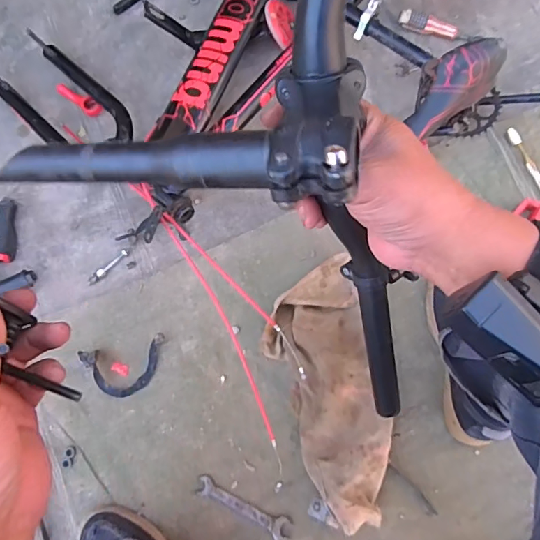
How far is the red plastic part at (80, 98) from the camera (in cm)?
84.0
